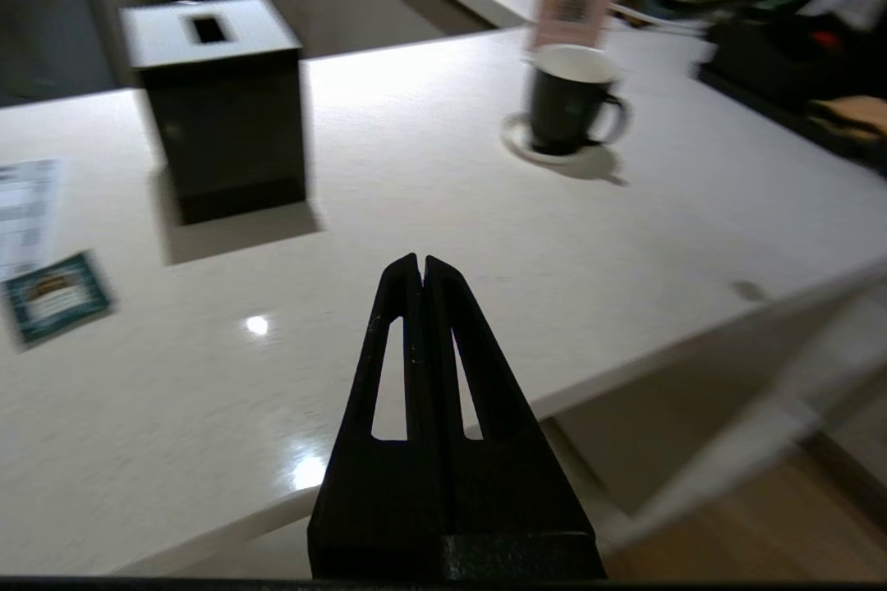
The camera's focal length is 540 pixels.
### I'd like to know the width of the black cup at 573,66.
3.7 inches

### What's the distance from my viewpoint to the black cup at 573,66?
22.8 inches

